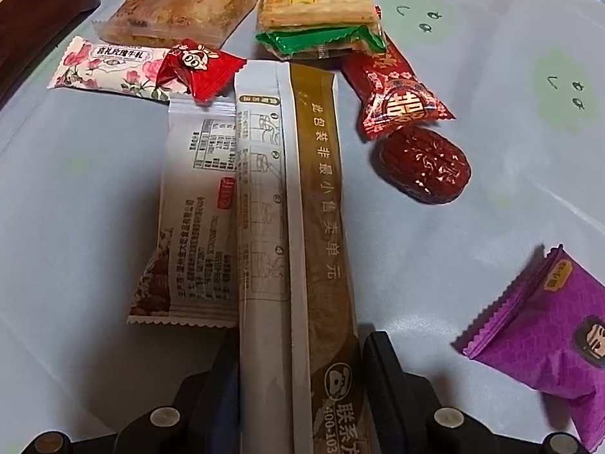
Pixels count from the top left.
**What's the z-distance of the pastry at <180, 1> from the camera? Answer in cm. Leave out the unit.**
16.2

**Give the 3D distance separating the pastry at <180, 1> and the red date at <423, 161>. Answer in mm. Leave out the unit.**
139

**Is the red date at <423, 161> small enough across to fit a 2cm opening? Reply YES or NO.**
NO

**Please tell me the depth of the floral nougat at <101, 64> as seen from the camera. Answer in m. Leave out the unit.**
0.157

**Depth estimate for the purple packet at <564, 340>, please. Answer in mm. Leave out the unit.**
100

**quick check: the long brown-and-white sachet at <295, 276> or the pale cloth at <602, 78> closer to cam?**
long brown-and-white sachet

